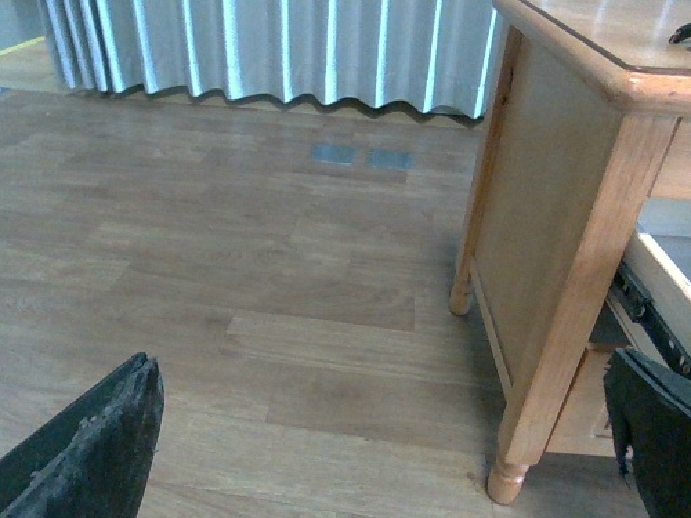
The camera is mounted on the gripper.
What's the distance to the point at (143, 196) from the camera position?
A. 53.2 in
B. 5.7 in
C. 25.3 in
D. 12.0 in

A

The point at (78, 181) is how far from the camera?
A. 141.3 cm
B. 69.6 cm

A

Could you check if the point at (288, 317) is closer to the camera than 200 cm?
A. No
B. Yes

B

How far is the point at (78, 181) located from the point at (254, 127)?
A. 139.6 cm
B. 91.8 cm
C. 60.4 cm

C

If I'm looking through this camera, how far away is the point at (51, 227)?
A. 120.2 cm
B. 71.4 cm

A

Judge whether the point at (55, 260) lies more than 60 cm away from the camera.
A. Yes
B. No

A

